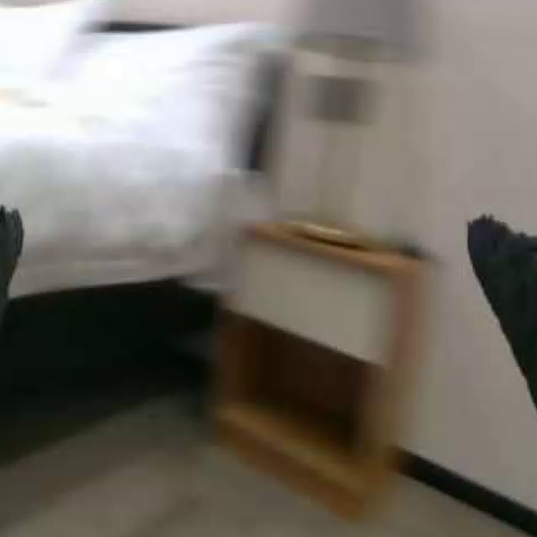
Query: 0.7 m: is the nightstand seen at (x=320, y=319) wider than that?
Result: no
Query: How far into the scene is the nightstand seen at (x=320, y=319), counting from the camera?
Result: 1.233 m
